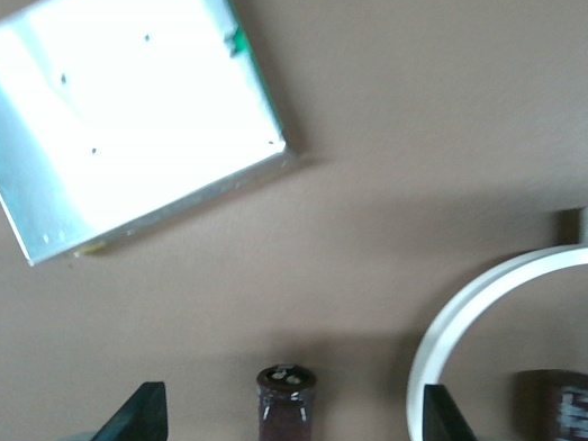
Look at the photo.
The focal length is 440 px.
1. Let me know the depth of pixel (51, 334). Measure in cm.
24.7 centimeters.
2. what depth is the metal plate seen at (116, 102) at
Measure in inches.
7.6 inches.
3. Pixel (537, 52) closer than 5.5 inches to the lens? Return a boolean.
False
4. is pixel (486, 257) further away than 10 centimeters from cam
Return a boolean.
True
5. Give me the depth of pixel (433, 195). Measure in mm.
212 millimeters.
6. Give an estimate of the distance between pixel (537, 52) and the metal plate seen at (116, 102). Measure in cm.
19.4 centimeters.
